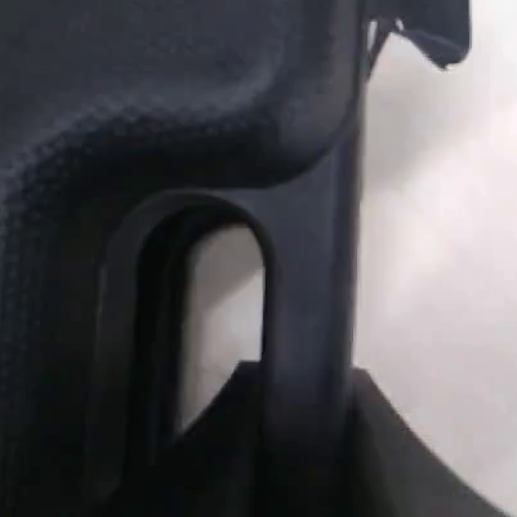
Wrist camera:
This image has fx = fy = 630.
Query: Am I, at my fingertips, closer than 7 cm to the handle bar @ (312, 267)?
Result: yes
